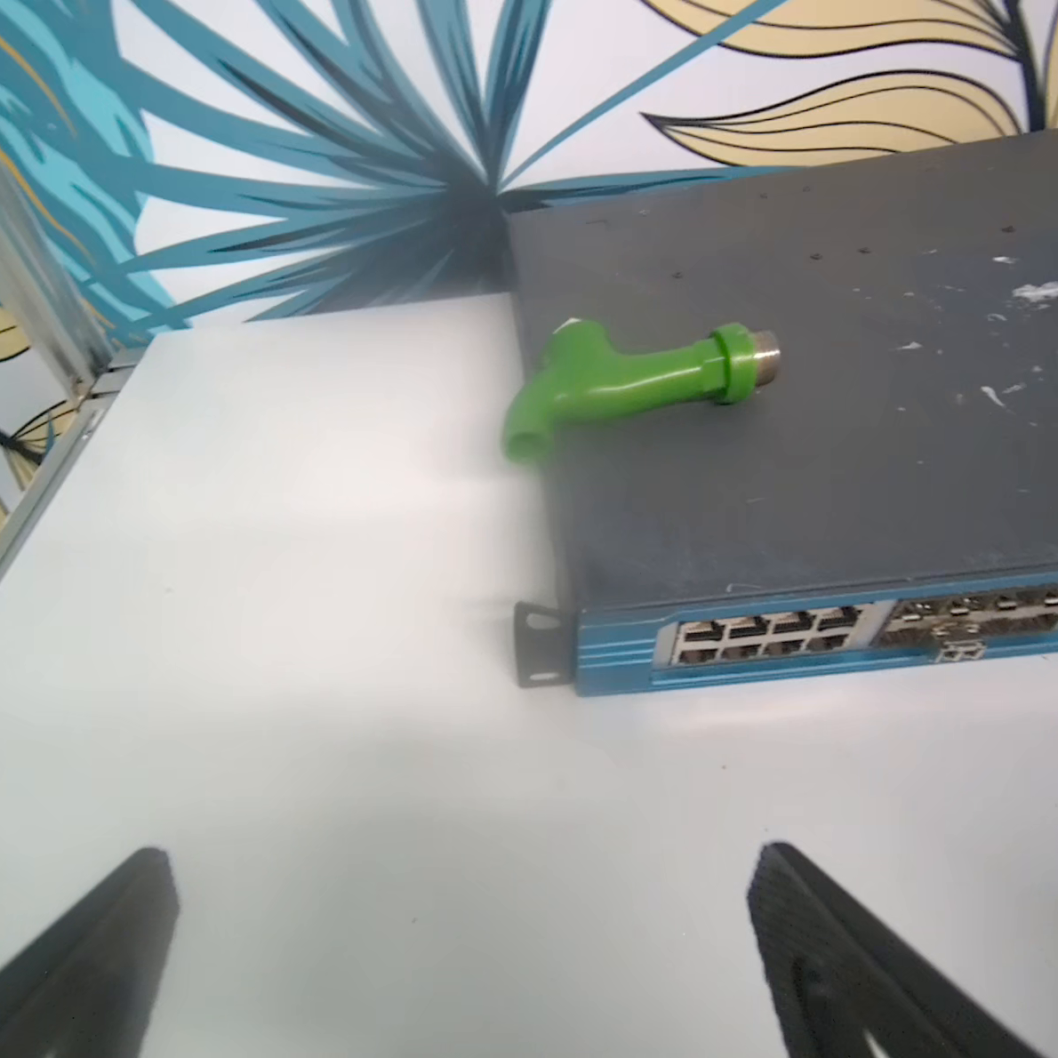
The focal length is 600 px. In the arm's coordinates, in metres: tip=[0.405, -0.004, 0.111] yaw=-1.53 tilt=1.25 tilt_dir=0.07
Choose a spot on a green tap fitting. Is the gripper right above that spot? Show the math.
Green tap fitting: pixel (623, 388)
Going straight down, the gripper lands at: (493, 991)
Error right in the picture: about 0.060 m
Error up in the picture: about 0.162 m
Picture right, in the arm's axes = (cos(yaw), sin(yaw)) = (cos(-1.53), sin(-1.53)) = (0.041, -0.999)
Picture up, in the arm's axes = (-sin(yaw), cos(yaw)) = (0.999, 0.041)
Move = error right * picture right + error up * picture up = 0.060 * (0.041, -0.999) + 0.162 * (0.999, 0.041) = (0.164, -0.053) m
New position = tip + move = (0.405, -0.004) + (0.164, -0.053) = (0.569, -0.057) m
Length of the move = sqrt(0.164^2 + (-0.053)^2) = 0.172 m
Lined up (within 0.02 m)? 0.172 >= 0.02, so no
